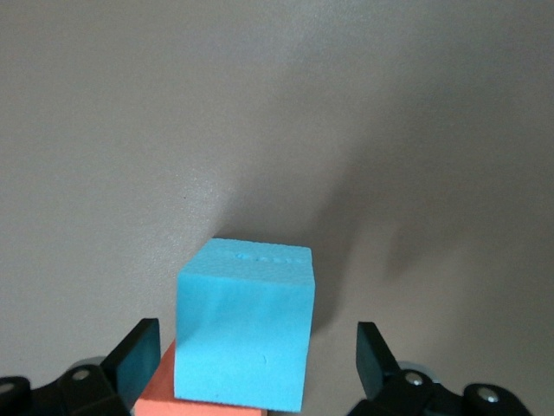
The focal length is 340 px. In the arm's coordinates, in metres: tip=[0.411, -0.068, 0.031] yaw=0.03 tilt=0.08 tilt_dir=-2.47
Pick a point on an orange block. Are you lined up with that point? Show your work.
Orange block: pixel (160, 394)
Going straight down, the gripper lands at: (258, 338)
Offset right in the picture ~ -0.047 m
Offset up in the picture ~ -0.023 m
Picture right, in the arm's axes = (cos(yaw), sin(yaw)) = (cos(0.03), sin(0.03)) = (1.000, 0.030)
Picture up, in the arm's axes = (-sin(yaw), cos(yaw)) = (-0.030, 1.000)
Move = offset right * picture right + offset up * picture up = -0.047 * (1.000, 0.030) + (-0.023) * (-0.030, 1.000) = (-0.046, -0.024) m
New position = tip + move = (0.411, -0.068) + (-0.046, -0.024) = (0.365, -0.092) m
Distance to move = sqrt((-0.046)**2 + (-0.024)**2) = 0.052 m
Lined up (within 0.02 m)? 0.052 >= 0.02, so no
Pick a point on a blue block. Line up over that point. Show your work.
Blue block: pixel (244, 333)
Going straight down, the gripper lands at: (258, 338)
Offset right in the picture ~ -0.004 m
Offset up in the picture ~ 0.012 m
Picture right, in the arm's axes = (cos(yaw), sin(yaw)) = (cos(0.03), sin(0.03)) = (1.000, 0.030)
Picture up, in the arm's axes = (-sin(yaw), cos(yaw)) = (-0.030, 1.000)
Move = offset right * picture right + offset up * picture up = -0.004 * (1.000, 0.030) + 0.012 * (-0.030, 1.000) = (-0.004, 0.012) m
New position = tip + move = (0.411, -0.068) + (-0.004, 0.012) = (0.407, -0.056) m
Distance to move = sqrt((-0.004)**2 + 0.012**2) = 0.013 m
Already lined up (within 0.02 m)? 0.013 < 0.02, so yes
